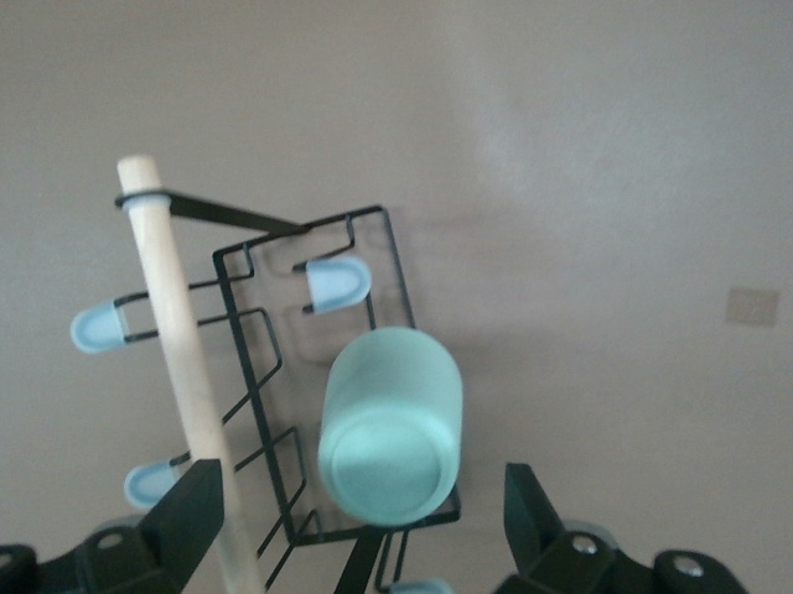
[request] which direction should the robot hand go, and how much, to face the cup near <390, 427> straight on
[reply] Right by 0.8 cm, up by 0.8 cm
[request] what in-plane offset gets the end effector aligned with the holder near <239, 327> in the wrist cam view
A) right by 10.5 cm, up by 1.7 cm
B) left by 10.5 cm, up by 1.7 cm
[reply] B
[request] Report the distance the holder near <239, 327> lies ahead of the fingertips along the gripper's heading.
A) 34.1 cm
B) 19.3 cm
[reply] B
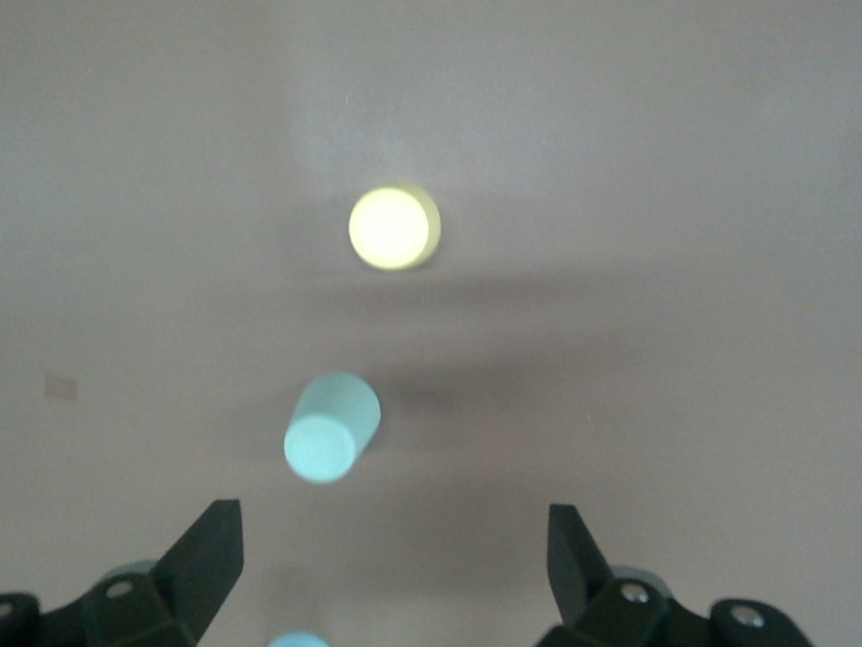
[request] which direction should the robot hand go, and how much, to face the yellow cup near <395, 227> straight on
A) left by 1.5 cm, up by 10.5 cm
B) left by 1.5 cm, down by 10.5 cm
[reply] A
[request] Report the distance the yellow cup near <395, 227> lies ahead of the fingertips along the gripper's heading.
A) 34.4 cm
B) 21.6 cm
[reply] B
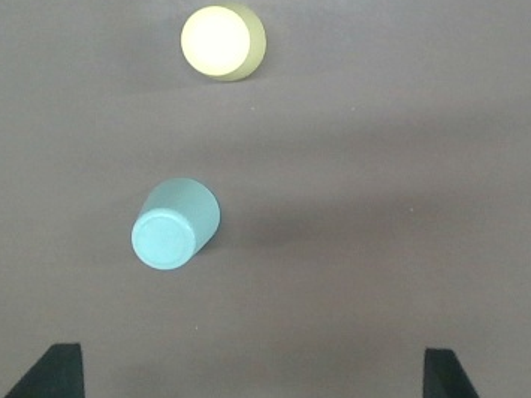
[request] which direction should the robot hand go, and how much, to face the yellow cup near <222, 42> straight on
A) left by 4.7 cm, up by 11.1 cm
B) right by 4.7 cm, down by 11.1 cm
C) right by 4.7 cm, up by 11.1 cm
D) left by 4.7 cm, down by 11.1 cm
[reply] A
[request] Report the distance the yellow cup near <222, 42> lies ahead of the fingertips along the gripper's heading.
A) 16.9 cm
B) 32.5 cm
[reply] B
